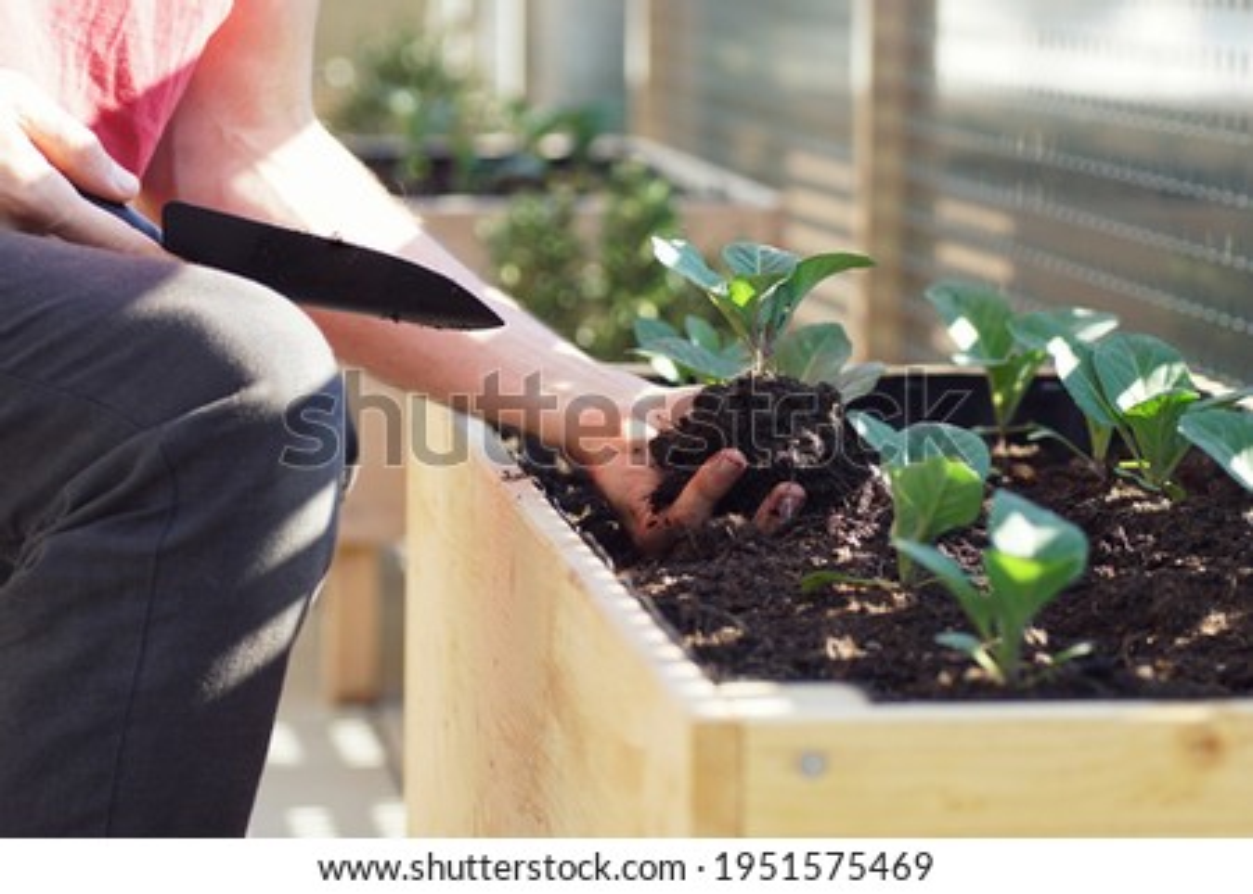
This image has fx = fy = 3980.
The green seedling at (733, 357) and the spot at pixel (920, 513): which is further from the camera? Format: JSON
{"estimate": "green seedling at (733, 357)"}
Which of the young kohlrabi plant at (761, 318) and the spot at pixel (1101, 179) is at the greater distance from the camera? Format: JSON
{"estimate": "spot at pixel (1101, 179)"}
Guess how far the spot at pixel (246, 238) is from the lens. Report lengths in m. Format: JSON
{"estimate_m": 2.07}
